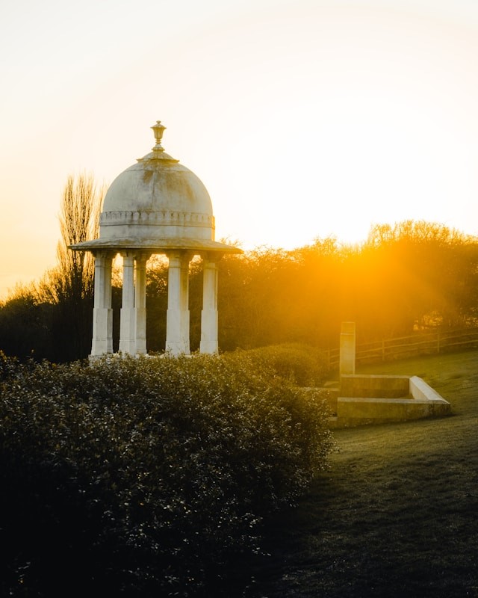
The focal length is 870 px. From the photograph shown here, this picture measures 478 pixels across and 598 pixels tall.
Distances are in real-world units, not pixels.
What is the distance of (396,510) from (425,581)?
2.34 m

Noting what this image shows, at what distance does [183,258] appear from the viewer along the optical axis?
89.8ft

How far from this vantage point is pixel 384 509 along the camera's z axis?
37.8 ft

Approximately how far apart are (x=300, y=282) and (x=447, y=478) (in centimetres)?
3363

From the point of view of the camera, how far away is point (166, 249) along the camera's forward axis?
2636cm

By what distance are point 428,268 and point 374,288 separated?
9.92 feet

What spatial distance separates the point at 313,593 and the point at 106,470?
276cm

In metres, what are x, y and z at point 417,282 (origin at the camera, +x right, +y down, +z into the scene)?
(9.45, -0.89, 45.72)

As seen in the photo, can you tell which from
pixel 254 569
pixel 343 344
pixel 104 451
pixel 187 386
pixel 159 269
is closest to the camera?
pixel 104 451

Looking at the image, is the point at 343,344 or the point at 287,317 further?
the point at 287,317

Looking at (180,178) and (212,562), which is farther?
(180,178)

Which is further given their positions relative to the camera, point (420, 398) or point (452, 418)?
point (420, 398)

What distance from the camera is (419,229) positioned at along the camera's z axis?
47125mm

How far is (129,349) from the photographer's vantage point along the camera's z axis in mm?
26672

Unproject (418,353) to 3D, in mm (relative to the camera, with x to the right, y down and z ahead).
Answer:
(8738, 2670, 42094)

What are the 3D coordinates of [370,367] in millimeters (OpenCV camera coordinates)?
(6170, 3198, 40500)

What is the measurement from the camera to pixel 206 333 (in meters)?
27.5

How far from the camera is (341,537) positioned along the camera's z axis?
10664mm

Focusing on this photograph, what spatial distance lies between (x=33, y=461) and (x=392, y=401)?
547 inches

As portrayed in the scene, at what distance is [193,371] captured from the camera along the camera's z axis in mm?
13727

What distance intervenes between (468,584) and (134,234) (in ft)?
63.5

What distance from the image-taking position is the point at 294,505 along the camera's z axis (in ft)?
39.8

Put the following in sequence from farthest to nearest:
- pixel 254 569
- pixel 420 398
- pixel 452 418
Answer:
pixel 420 398
pixel 452 418
pixel 254 569
